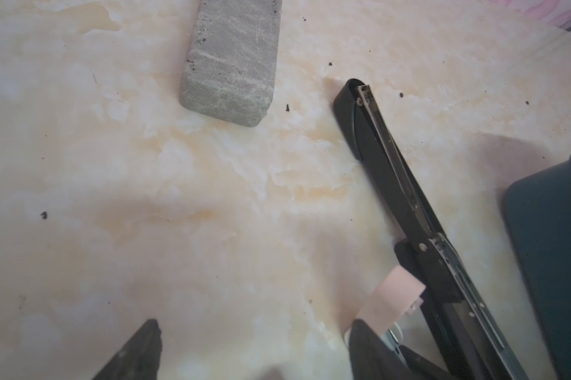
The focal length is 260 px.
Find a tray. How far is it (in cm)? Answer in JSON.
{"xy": [538, 214], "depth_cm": 24.5}
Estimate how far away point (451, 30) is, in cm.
38.1
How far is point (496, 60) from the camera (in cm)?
39.4
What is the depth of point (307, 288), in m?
0.187
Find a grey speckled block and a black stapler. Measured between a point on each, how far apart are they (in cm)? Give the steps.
Grey speckled block: pixel (233, 44), depth ~ 19.4 cm
Black stapler: pixel (395, 177), depth ~ 21.2 cm
Gap in the image plane ~ 15.8 cm
Depth gap = 21.2 - 19.4 = 1.8 cm
Total distance = sqrt(gap in the image plane**2 + depth gap**2) = sqrt(15.8**2 + 1.8**2) = 15.9 cm
